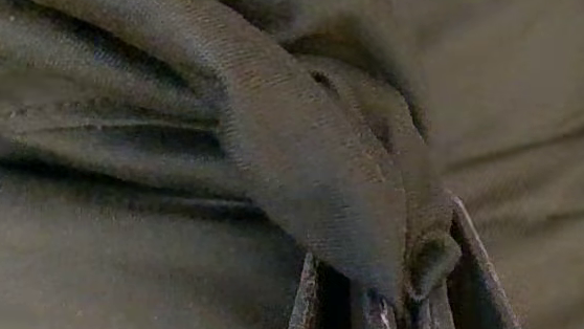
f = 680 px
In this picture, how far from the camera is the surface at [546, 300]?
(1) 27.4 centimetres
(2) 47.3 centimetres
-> 1
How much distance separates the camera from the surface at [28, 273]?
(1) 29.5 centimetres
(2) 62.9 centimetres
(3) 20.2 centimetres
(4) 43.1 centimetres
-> 3
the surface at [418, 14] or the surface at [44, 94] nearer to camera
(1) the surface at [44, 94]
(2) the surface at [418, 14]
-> 1
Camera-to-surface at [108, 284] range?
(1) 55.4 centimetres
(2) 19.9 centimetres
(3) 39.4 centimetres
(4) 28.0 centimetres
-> 2
